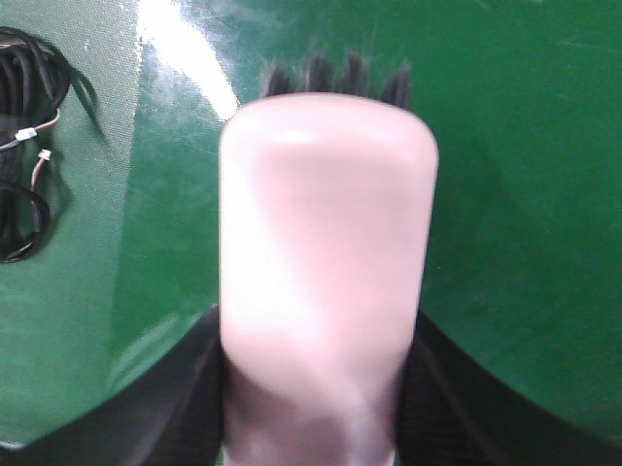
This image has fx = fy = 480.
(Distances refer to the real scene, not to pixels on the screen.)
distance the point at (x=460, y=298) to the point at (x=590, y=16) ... 14.2 cm
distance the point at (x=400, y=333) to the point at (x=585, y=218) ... 17.5 cm
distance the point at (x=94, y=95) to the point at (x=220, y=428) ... 18.5 cm
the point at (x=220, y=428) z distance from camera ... 10.7 cm
